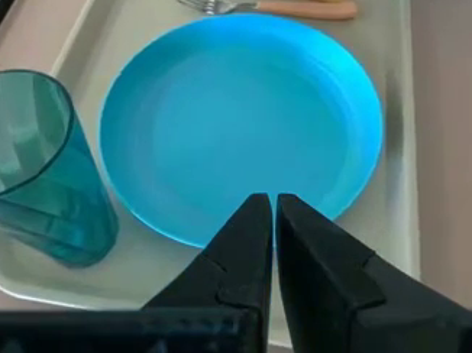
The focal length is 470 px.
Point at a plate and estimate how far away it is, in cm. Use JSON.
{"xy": [243, 112], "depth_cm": 45.0}
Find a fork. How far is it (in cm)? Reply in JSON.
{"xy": [333, 10], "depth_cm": 51.8}
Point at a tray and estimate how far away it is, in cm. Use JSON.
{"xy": [131, 12], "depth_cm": 54.9}
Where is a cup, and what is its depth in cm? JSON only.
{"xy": [5, 161], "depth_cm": 30.3}
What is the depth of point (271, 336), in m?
0.341
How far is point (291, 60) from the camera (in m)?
0.470
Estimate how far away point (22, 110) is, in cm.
29.5
